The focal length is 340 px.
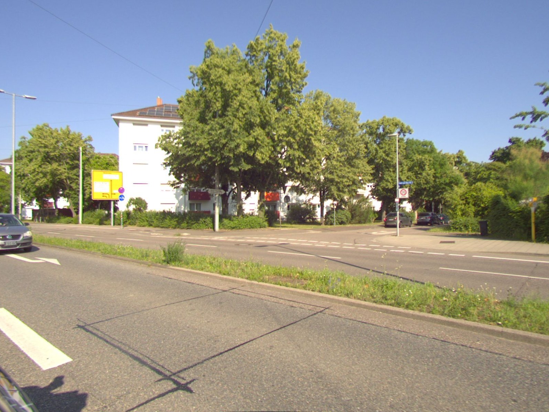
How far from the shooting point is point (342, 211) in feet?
125

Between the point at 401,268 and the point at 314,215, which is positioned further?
the point at 314,215

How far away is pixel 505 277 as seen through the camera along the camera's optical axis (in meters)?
7.83

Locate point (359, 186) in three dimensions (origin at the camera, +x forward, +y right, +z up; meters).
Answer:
(36.20, 8.95, 2.01)

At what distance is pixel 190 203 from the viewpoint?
158ft

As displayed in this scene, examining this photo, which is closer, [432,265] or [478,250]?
[432,265]

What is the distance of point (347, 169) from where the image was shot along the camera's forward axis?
35625mm

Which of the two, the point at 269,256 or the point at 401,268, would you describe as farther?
the point at 269,256

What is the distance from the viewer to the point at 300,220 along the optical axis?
4562 centimetres

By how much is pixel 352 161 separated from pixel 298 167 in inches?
533

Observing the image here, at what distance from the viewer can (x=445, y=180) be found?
5165 centimetres

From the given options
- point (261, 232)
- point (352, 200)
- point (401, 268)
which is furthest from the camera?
point (352, 200)

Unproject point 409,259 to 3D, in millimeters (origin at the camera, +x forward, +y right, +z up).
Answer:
(10960, 4293, -1648)

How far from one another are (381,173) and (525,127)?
71.0ft

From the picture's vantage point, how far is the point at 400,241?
17.9 m

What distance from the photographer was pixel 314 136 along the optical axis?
2402cm

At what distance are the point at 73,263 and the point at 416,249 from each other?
1262 cm

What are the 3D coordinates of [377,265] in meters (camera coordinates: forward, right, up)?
(9.61, 2.89, -1.61)

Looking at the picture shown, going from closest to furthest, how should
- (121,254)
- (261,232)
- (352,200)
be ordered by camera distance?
(121,254), (261,232), (352,200)

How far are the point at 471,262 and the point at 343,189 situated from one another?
25.2 m

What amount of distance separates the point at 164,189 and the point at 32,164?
51.6 ft

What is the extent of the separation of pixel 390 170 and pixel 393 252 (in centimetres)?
3334

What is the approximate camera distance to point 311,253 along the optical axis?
12.3 meters
